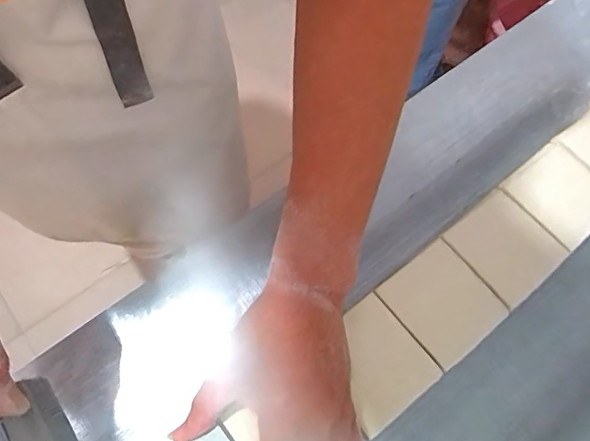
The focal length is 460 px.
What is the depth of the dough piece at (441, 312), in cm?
37.3
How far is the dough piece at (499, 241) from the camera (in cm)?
39.2
